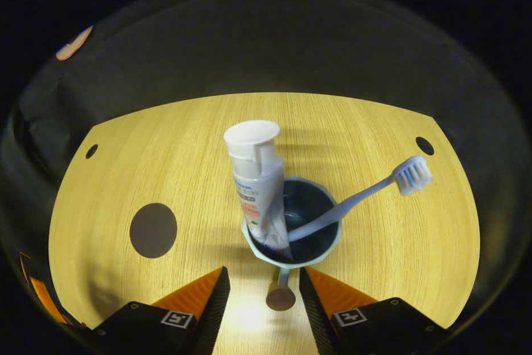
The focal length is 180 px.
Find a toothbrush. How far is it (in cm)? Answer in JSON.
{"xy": [411, 174], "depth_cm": 7.2}
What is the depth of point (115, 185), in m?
0.27
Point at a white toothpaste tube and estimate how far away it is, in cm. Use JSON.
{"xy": [258, 163], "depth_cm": 8.7}
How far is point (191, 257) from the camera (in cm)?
21.0
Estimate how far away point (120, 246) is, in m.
0.22
